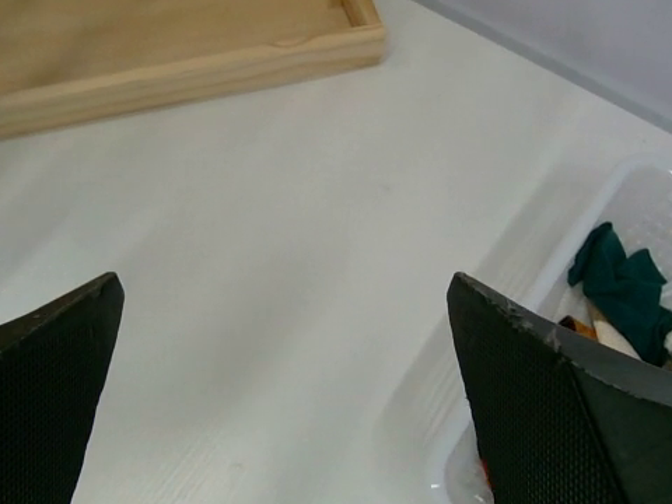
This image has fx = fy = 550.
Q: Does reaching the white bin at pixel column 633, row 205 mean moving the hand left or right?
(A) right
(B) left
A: (A)
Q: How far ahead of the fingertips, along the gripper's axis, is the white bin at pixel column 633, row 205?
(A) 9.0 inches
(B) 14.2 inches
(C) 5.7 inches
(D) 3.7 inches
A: (A)
